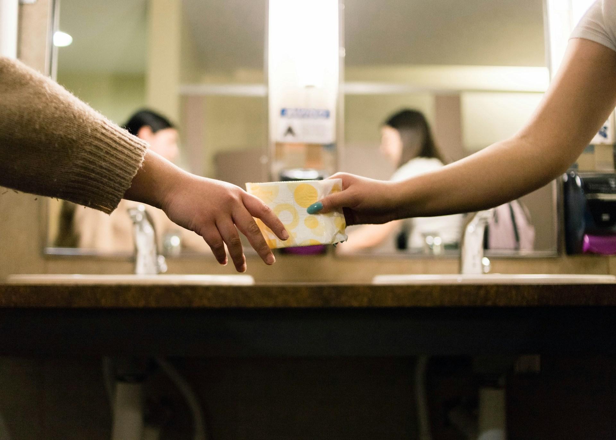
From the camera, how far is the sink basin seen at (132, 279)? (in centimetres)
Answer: 116.9 centimetres.
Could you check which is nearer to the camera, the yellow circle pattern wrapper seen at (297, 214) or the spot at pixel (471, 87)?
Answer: The yellow circle pattern wrapper seen at (297, 214).
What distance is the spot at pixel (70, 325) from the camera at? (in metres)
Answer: 0.811 metres.
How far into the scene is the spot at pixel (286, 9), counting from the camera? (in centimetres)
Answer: 145.2 centimetres.
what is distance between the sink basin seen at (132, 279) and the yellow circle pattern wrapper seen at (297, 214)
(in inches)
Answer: 19.5 inches.
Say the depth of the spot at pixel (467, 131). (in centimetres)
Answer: 142.5 centimetres.
